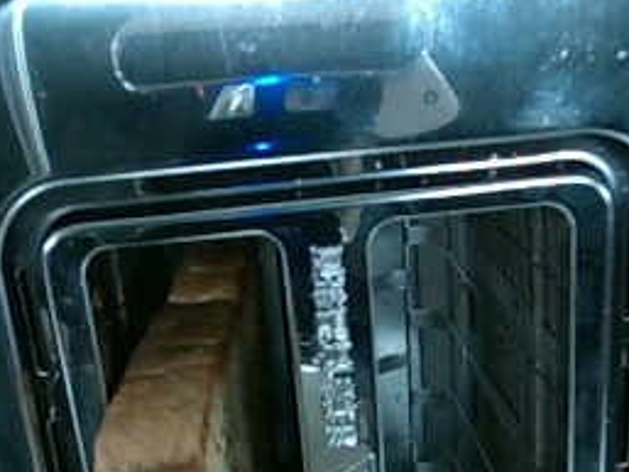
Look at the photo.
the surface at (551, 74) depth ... 16.4 cm.
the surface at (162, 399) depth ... 17.3 cm.
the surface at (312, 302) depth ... 17.4 cm.
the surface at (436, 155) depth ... 16.6 cm.
